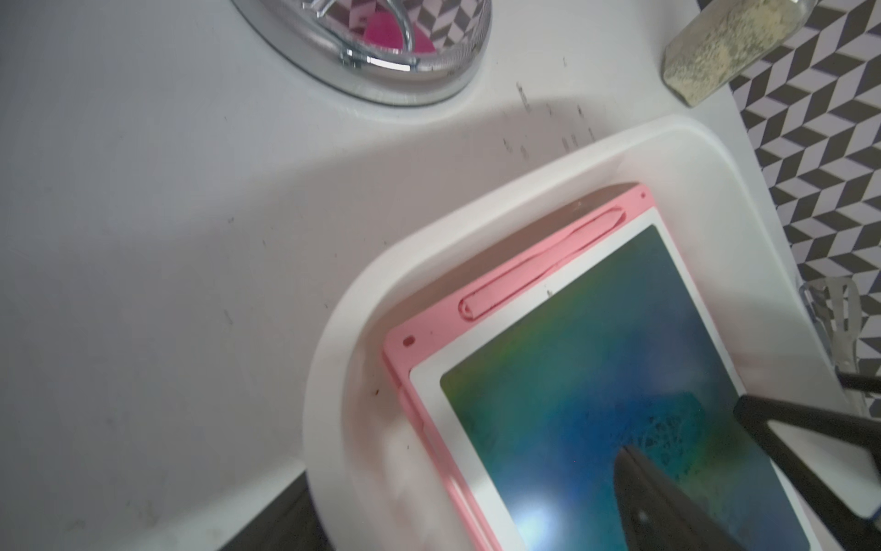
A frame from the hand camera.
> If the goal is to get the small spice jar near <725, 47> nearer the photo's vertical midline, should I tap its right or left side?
right
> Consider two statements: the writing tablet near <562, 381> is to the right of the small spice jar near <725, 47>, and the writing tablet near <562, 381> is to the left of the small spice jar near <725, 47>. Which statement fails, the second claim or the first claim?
the first claim
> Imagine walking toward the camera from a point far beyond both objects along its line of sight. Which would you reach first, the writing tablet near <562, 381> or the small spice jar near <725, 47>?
the small spice jar
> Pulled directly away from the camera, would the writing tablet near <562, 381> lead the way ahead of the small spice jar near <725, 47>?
no
